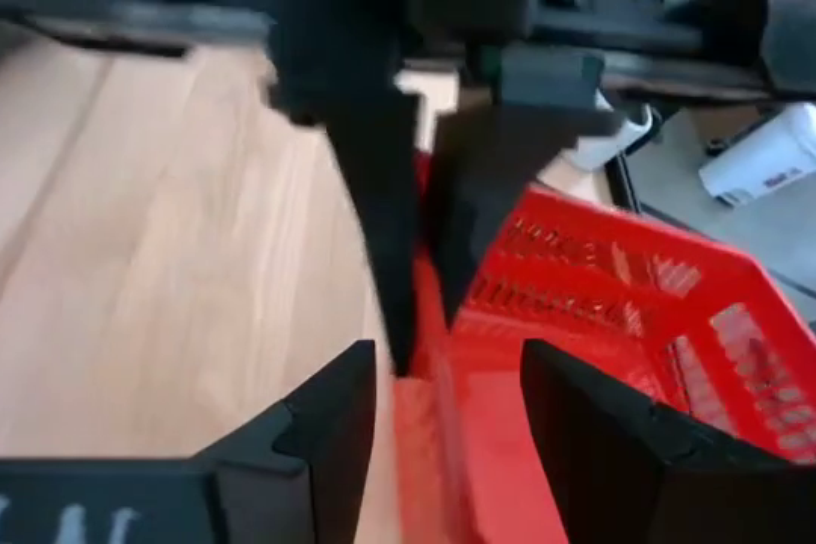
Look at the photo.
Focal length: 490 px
Determine the displacement, expressed in the gripper frame, that brings the fingertips to the red basket @ x=729, y=361. Report lengths in inches.
5.8 to the right, then 2.6 down, then 4.3 forward
